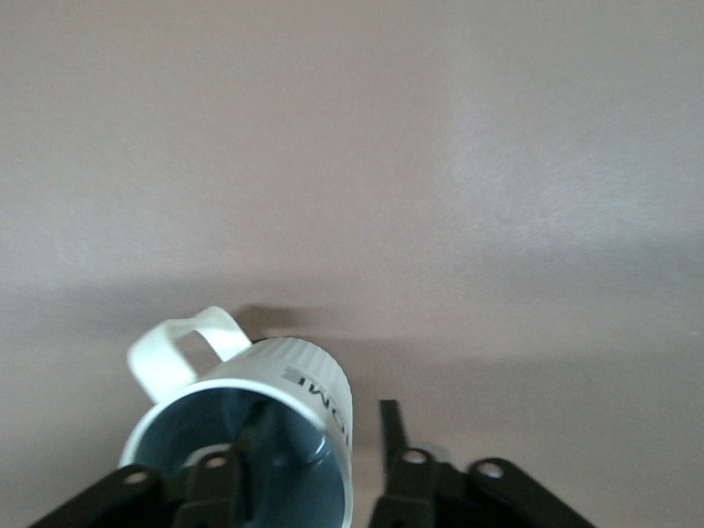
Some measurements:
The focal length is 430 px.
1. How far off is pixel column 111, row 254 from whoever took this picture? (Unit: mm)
Roughly 238 mm.
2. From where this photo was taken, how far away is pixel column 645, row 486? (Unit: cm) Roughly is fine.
Roughly 24 cm.
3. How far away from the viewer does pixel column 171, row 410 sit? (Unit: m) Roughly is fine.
Roughly 0.16 m.
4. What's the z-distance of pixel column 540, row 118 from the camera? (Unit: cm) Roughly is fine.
Roughly 23 cm.
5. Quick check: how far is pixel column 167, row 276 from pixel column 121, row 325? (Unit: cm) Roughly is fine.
Roughly 4 cm.
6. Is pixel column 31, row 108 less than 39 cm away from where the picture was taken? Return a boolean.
True
